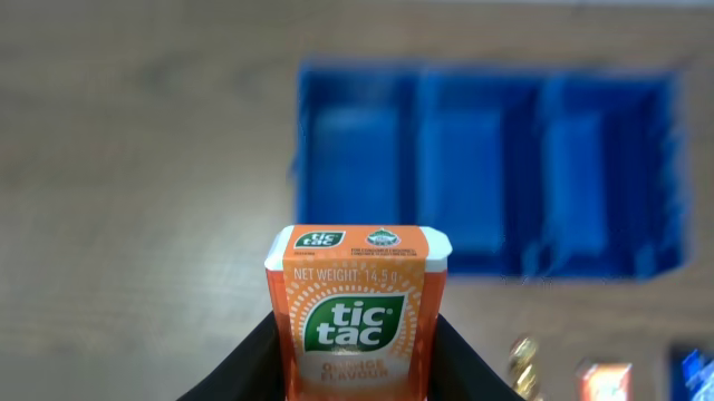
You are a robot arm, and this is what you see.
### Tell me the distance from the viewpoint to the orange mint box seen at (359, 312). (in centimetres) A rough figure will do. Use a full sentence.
In this image, the depth of the orange mint box seen at (359, 312) is roughly 7 cm.

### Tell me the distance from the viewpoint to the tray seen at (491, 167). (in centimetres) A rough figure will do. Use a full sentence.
In this image, the depth of the tray seen at (491, 167) is roughly 35 cm.

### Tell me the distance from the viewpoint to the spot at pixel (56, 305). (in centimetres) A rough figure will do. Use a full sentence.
In this image, the depth of the spot at pixel (56, 305) is roughly 32 cm.

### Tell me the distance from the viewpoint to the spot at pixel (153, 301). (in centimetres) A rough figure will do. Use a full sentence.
In this image, the depth of the spot at pixel (153, 301) is roughly 33 cm.

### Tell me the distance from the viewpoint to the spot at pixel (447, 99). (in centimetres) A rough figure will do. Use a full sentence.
In this image, the depth of the spot at pixel (447, 99) is roughly 32 cm.

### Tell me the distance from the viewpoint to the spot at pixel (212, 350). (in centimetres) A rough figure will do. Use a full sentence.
In this image, the depth of the spot at pixel (212, 350) is roughly 32 cm.

